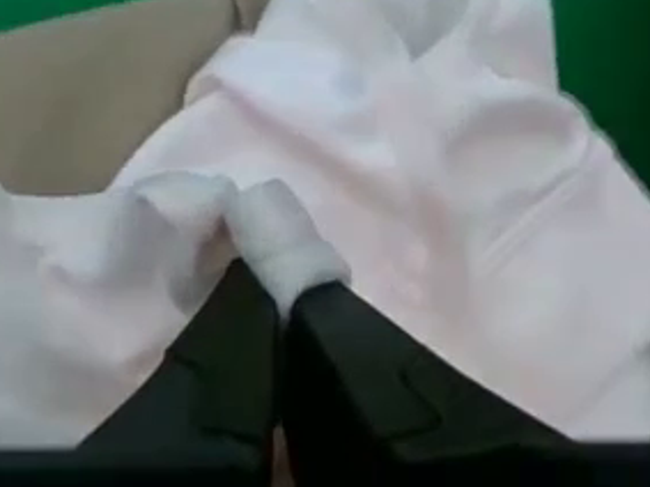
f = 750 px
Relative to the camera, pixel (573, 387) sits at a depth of 0.182 meters.
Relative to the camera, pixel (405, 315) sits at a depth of 0.159 meters.
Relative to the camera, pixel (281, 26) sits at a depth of 0.166 meters.
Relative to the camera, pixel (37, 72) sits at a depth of 0.144 meters.
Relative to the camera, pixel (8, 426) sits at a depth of 0.093 meters.
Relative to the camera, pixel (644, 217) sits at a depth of 0.207 meters.
